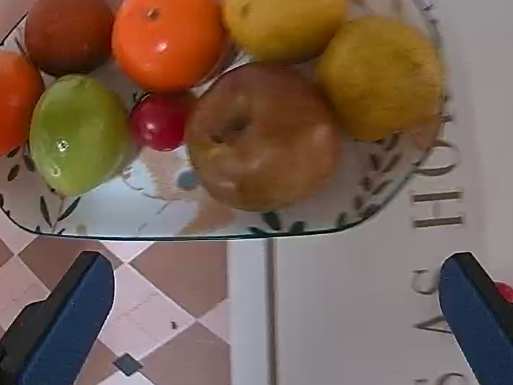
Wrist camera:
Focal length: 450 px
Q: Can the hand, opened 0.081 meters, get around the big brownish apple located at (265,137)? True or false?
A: true
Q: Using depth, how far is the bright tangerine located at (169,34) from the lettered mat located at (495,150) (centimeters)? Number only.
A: 17.9
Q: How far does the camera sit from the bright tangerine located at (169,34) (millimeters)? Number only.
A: 205
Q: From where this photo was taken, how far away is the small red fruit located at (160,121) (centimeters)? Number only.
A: 21.8
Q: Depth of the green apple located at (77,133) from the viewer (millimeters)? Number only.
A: 200
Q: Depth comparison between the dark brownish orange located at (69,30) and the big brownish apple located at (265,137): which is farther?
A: dark brownish orange
